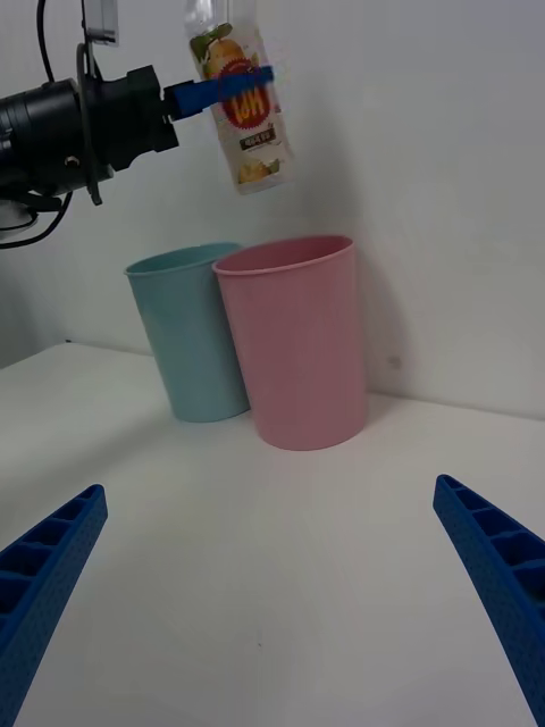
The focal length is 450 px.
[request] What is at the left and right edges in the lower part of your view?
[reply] Those are the blue ribbed fingers of a gripper, most likely my own.
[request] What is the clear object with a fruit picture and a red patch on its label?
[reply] A plastic drink bottle
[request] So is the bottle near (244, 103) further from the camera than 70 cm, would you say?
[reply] no
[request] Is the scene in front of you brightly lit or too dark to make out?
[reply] Fairly brightly lit
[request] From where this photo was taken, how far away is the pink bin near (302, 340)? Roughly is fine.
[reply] 46 cm
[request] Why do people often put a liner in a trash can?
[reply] A liner keeps the can clean and makes the trash easier to carry out.
